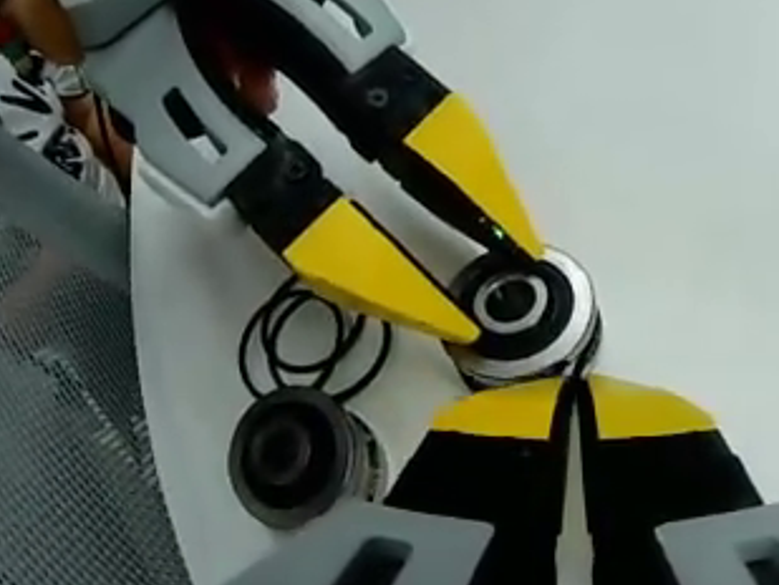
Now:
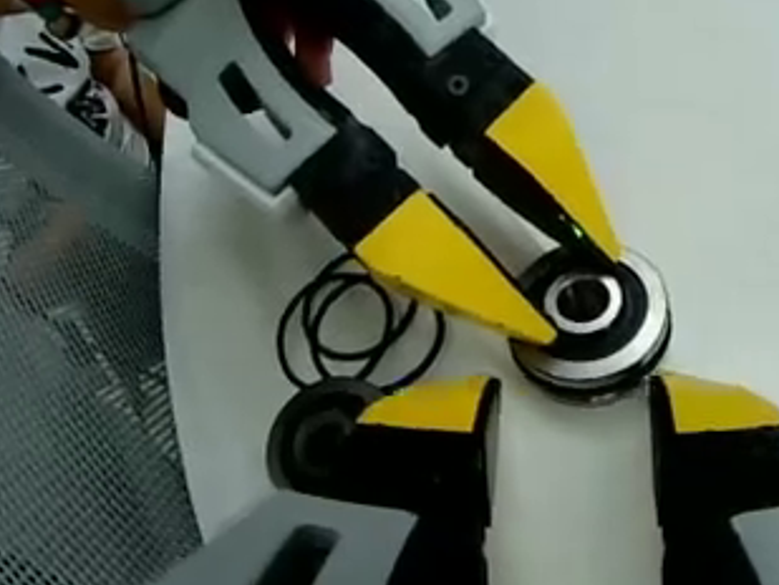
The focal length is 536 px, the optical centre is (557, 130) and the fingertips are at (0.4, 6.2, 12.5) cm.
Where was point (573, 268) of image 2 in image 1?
[501, 270]
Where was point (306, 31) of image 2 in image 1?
[247, 61]
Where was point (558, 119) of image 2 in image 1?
[475, 127]
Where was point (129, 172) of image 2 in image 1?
[104, 213]
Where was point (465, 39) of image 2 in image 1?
[385, 56]
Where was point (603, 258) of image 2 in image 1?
[526, 257]
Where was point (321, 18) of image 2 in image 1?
[255, 44]
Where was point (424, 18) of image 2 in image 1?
[349, 40]
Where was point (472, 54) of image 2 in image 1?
[392, 69]
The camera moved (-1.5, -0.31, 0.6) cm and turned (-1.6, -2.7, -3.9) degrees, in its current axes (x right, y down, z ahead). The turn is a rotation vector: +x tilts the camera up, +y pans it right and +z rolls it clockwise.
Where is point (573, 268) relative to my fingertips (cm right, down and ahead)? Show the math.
In image 1: (501, 270)
Lens distortion: small
Without the rotation = (501, 270) rotated by (1.6, 2.7, 3.9) degrees = (518, 250)
Parallax in x = 518 - 573 = -55 px
Pixels from centre = 518 - 557 = -39 px
Depth = (focal length × move right - pixels from centre × move ahead) / parallax = (536 × (-1.5) - (-39) × 0.6) / (-55) = (-804 - (-23.4)) / (-55) = -780.6 / (-55) = 14.2 cm
Right of the camera = (x - centre x) × depth / focal length = (573 - 557) × 14.2 / 536 = 0.4 cm
Down from the camera = (y - centre y) × depth / focal length = (268 - 130) × 14.2 / 536 = 3.7 cm
Offset = (right, down, depth) - fingertips = (0.4, 3.7, 14.2) - (0.4, 6.2, 12.5) = (0.0, -2.5, 1.7) cm
Between the fingers? no
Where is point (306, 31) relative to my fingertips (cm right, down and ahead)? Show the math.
In image 1: (247, 61)
Lens distortion: too large to triangulate
Estimated depth ≈ 14.9 cm
Right of the camera ≈ -7.7 cm
Down from the camera ≈ -3.0 cm
Offset = (right, down, depth) - fingertips = (-7.7, -3.0, 14.9) - (0.4, 6.2, 12.5) = (-8.1, -9.2, 2.4) cm
Between the fingers? no
